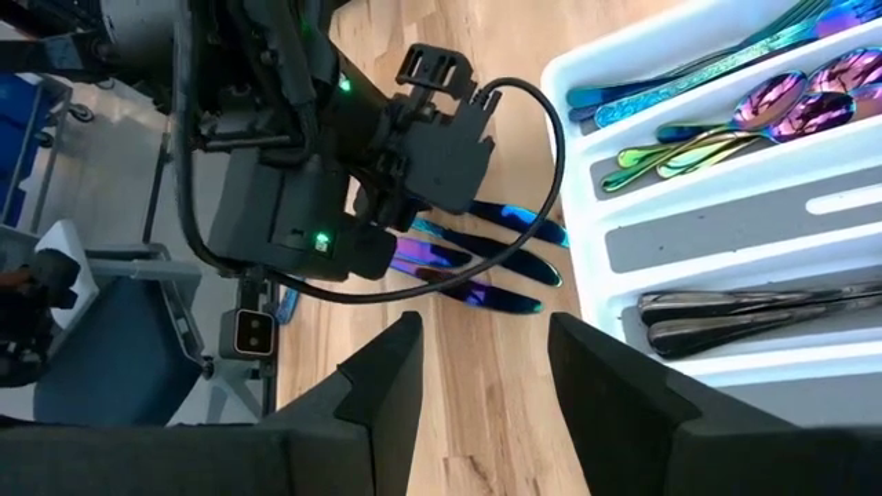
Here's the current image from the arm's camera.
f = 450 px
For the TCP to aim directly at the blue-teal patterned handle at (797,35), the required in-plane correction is 21.9 centimeters right and 8.6 centimeters up.
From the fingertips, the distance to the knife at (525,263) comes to 25.9 centimeters.
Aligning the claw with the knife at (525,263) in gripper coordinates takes 5.6 centimeters right and 8.1 centimeters down.
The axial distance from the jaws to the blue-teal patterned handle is 22.2 centimeters.
